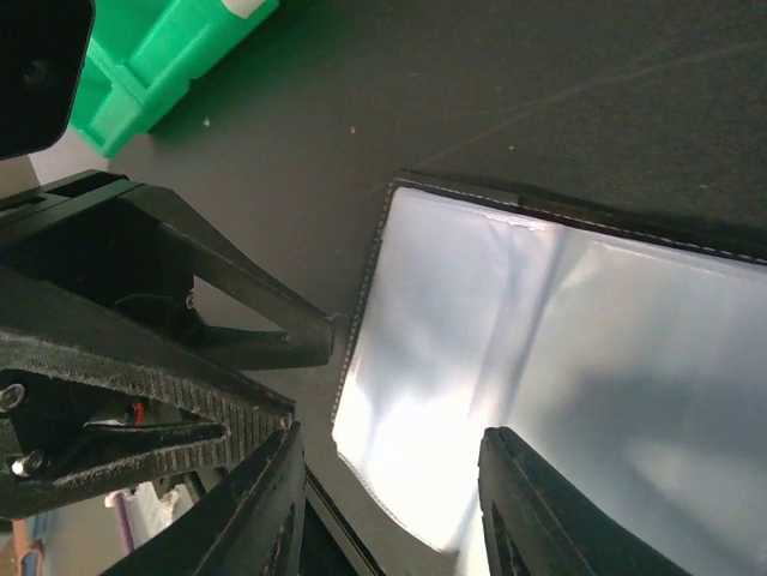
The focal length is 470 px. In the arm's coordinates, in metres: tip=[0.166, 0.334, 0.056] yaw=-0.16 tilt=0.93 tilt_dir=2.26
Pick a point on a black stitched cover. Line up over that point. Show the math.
Black stitched cover: pixel (543, 352)
Going straight down, the gripper lands at: (519, 422)
Offset right in the picture ≈ 0.008 m
Offset up in the picture ≈ 0.020 m
Picture right, in the arm's axes = (cos(yaw), sin(yaw)) = (cos(-0.16), sin(-0.16)) = (0.987, -0.159)
Picture up, in the arm's axes = (-sin(yaw), cos(yaw)) = (0.159, 0.987)
Move = offset right × picture right + offset up × picture up = 0.008 × (0.987, -0.159) + 0.020 × (0.159, 0.987) = (0.011, 0.018) m
Target = tip + move = (0.166, 0.334) + (0.011, 0.018) = (0.177, 0.352) m
Length of the move = √(0.011² + 0.018²) = 0.021 m
Lined up before the move (within 0.02 m)? 0.021 ≥ 0.02, so no
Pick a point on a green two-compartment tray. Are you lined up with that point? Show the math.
Green two-compartment tray: pixel (168, 47)
Going straight down, the gripper lands at: (519, 422)
Offset right in the picture ≈ -0.175 m
Offset up in the picture ≈ 0.177 m
Picture right, in the arm's axes = (cos(yaw), sin(yaw)) = (cos(-0.16), sin(-0.16)) = (0.987, -0.159)
Picture up, in the arm's axes = (-sin(yaw), cos(yaw)) = (0.159, 0.987)
Move = offset right × picture right + offset up × picture up = -0.175 × (0.987, -0.159) + 0.177 × (0.159, 0.987) = (-0.145, 0.203) m
Target = tip + move = (0.166, 0.334) + (-0.145, 0.203) = (0.021, 0.537) m
Length of the move = √((-0.145)² + 0.203²) = 0.249 m
Lined up (within 0.02 m)? 0.249 ≥ 0.02, so no
